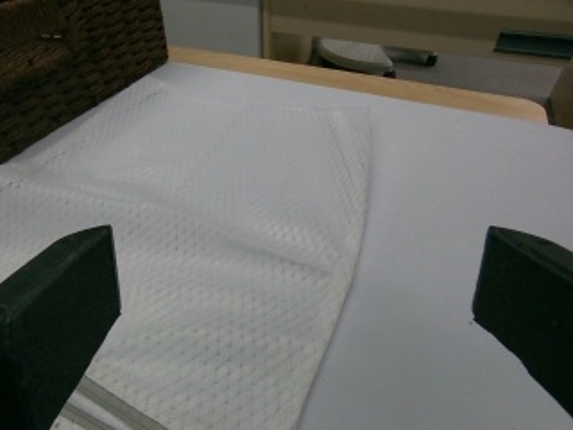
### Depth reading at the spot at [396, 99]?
41.3 centimetres

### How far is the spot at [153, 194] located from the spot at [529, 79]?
201.0 centimetres

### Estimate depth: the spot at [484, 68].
188.8 centimetres

